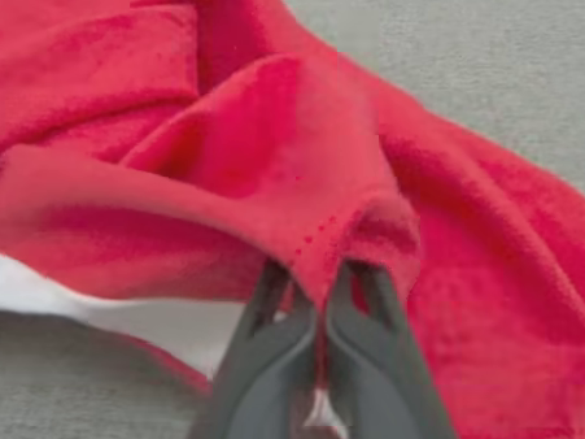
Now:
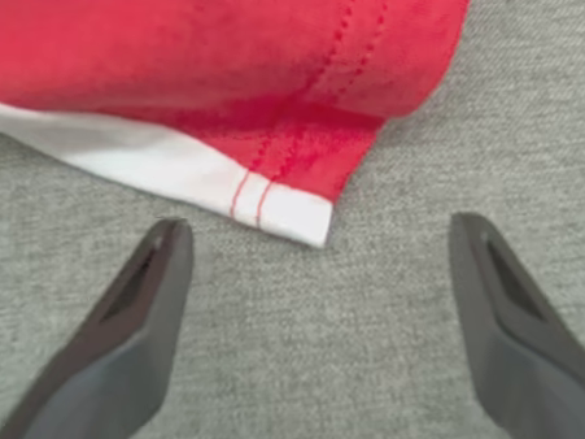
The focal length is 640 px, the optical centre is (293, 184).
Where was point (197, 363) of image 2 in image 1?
out of view
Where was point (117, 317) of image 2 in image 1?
on the gripper
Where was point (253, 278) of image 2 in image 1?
out of view
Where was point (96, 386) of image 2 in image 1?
on the gripper
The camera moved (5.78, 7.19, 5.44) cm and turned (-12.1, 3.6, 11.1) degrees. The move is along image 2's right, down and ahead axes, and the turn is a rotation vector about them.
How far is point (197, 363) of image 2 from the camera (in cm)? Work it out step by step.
Match in image 1: out of view, so can't triangulate
Depth by eye ≈ 10.8 cm
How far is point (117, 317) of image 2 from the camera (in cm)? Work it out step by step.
Match in image 1: it moves with the camera, so can't triangulate
Depth by eye ≈ 8.4 cm
